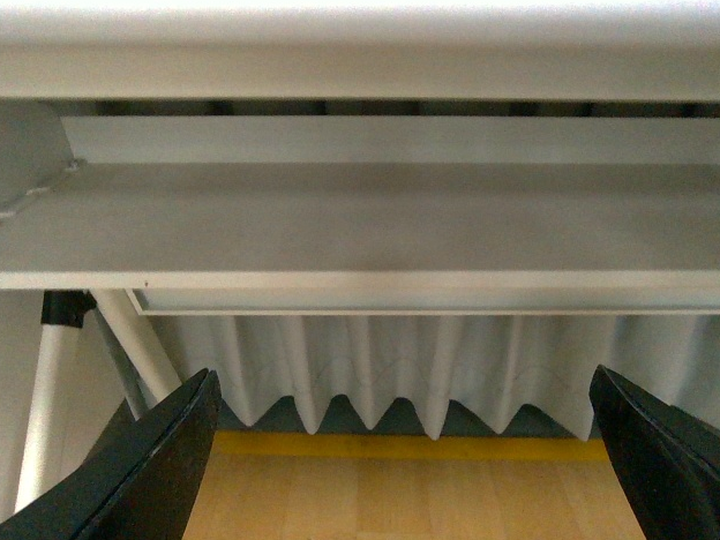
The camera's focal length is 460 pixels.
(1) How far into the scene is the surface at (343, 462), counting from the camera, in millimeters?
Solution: 790 mm
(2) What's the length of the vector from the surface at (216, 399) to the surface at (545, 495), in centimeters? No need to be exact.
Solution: 80 cm
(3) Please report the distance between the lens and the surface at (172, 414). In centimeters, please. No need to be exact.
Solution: 8 cm
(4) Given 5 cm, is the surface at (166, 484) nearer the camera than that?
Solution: no
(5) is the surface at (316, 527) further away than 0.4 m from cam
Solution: yes
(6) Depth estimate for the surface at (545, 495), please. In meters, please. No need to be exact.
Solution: 0.74 m
